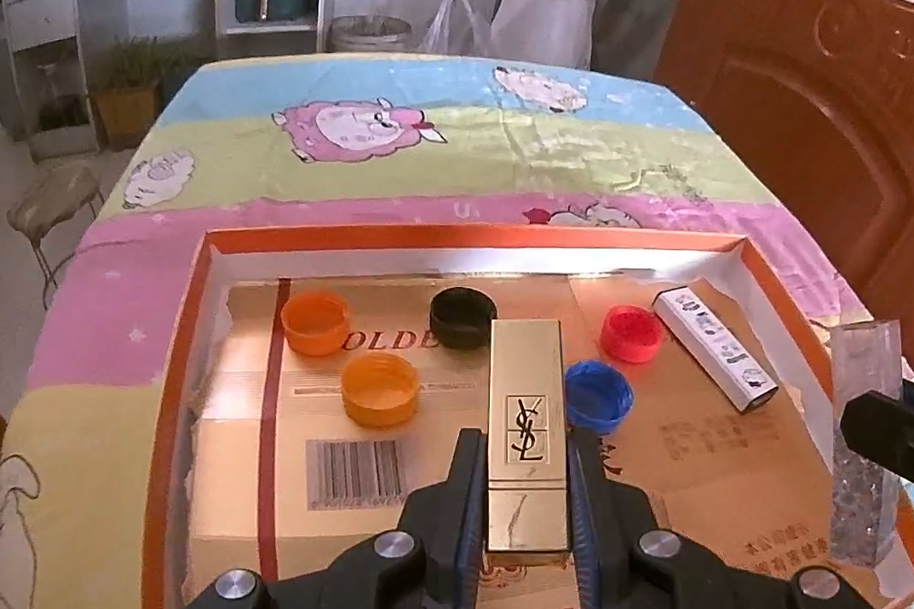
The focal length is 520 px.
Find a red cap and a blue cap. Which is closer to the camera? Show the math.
Red cap: pixel (630, 333), depth ≈ 24.8 cm
Blue cap: pixel (599, 395), depth ≈ 21.5 cm
Depths: 21.5 < 24.8
Answer: blue cap
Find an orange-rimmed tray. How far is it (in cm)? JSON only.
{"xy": [193, 310], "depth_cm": 18.7}
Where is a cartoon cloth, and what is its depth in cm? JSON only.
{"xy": [406, 123], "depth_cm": 37.9}
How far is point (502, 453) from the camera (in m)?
0.113
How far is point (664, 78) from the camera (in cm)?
97.7
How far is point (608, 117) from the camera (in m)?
0.467
